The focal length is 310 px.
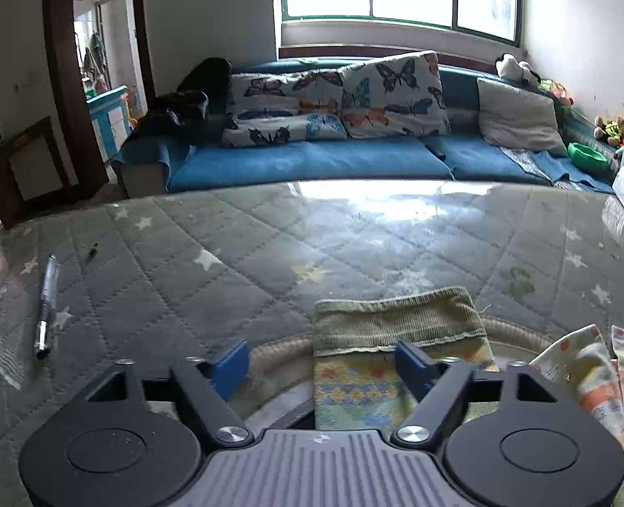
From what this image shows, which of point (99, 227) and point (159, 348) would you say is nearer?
point (159, 348)

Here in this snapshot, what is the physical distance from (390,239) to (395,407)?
14.3 cm

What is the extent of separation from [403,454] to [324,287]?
160 mm

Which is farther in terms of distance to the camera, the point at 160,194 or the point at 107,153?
the point at 107,153

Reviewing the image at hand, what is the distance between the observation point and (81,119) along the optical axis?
170.5 centimetres

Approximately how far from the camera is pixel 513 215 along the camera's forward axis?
274 millimetres

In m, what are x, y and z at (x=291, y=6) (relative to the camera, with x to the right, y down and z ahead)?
(-0.182, -1.934, 1.858)

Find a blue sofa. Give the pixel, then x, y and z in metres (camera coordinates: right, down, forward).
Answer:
(321,160), at (0.036, -0.371, 1.201)

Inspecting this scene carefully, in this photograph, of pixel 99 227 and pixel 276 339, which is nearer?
pixel 276 339

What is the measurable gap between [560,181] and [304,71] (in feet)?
4.596

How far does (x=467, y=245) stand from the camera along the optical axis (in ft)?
0.784

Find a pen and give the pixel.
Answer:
(47,306)

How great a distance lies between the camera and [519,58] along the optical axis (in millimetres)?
1866

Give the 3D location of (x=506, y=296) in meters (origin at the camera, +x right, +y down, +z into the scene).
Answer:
(0.140, 0.030, 0.192)

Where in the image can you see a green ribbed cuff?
[396,323]

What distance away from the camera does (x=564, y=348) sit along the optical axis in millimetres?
136

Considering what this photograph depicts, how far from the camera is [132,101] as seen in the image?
9.772 feet

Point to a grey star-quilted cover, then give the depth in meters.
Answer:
[237,268], 0.230 meters

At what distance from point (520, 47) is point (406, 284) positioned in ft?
9.928

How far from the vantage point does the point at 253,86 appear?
143.1 cm

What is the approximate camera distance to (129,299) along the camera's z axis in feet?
0.687
